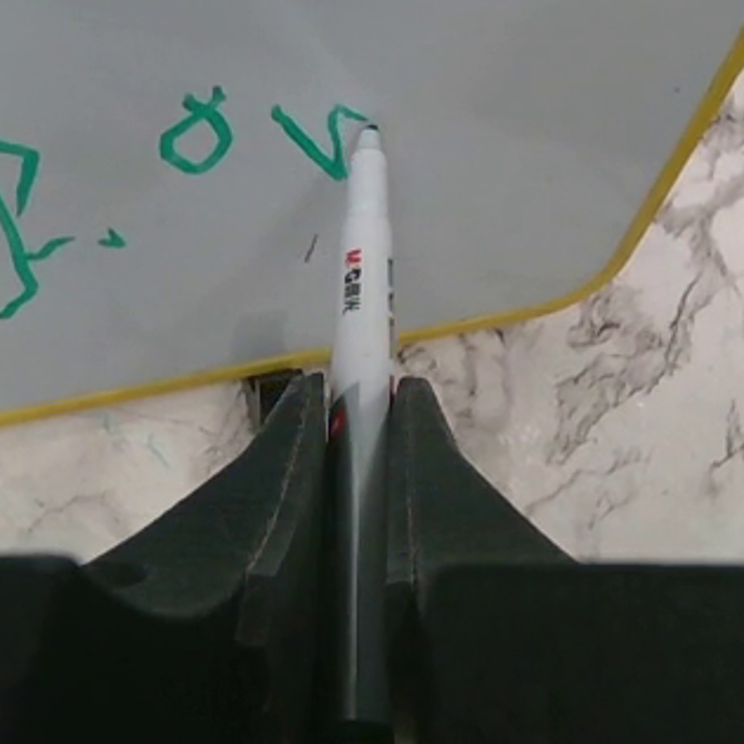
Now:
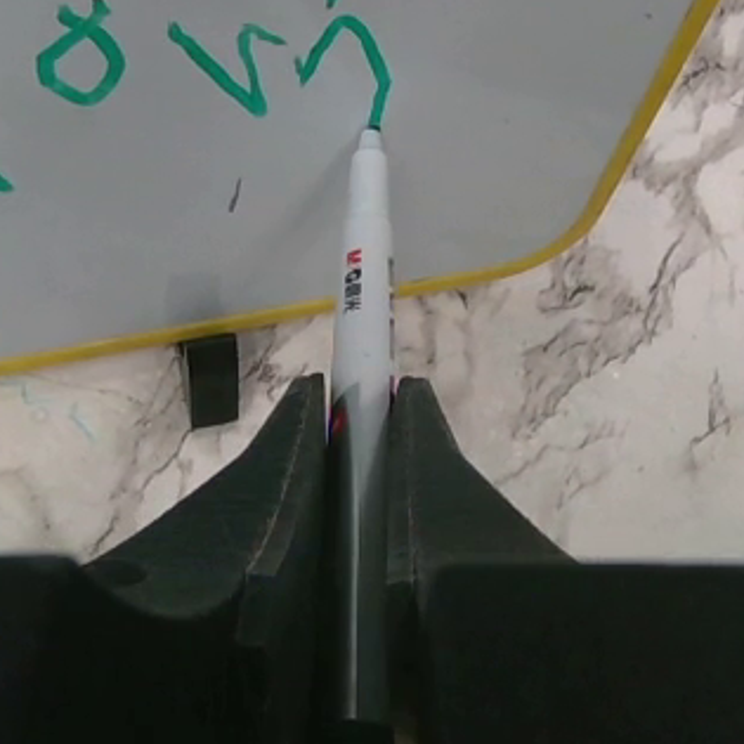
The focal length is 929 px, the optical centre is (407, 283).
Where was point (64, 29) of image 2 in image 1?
[187, 113]
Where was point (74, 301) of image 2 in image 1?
[162, 341]
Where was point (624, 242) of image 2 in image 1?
[646, 282]
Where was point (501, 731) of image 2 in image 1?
on the gripper
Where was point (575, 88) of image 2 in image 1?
[610, 151]
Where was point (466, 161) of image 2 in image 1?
[512, 215]
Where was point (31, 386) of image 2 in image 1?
[114, 417]
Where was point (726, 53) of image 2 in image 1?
[736, 105]
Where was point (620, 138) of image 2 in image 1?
[647, 192]
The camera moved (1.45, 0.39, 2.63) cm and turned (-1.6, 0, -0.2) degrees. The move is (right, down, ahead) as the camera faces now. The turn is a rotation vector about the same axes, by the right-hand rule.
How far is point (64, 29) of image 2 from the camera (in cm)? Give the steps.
Same point in image 1: (187, 113)
Lens distortion: small
Corrected for the turn = (187, 113) rotated by (1.6, 0, 0.2) degrees = (186, 85)
Shift in x = 186 - 64 = 122 px
Pixels from centre = 186 - 407 = -221 px
Depth = (focal length · move right - pixels from centre · move ahead) / shift = (929 · 1.45 - (-221) · 2.63) / 122 = (1347.05 - (-581.23)) / 122 = 1928.28 / 122 = 15.8 cm
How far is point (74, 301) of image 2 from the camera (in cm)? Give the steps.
Same point in image 1: (162, 341)
Lens distortion: small
Corrected for the turn = (162, 341) rotated by (1.6, 0, 0.2) degrees = (162, 314)
Shift in x = 162 - 74 = 88 px
Pixels from centre = 162 - 407 = -245 px
Depth = (focal length · move right - pixels from centre · move ahead) / shift = (929 · 1.45 - (-245) · 2.63) / 88 = (1347.05 - (-644.35)) / 88 = 1991.4 / 88 = 22.6 cm
